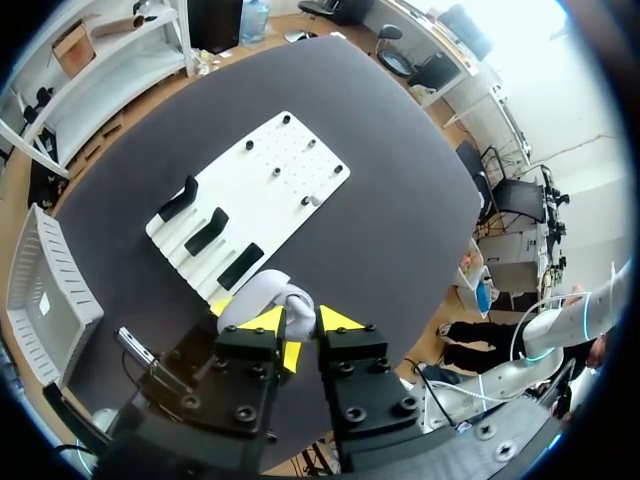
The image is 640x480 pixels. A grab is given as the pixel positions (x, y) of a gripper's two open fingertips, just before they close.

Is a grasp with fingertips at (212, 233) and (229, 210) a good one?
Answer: No

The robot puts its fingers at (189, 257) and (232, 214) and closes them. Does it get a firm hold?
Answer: Yes

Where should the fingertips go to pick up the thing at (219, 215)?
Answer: [[198, 223], [219, 246]]

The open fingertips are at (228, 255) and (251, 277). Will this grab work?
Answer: Yes

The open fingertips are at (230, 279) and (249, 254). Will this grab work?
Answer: No

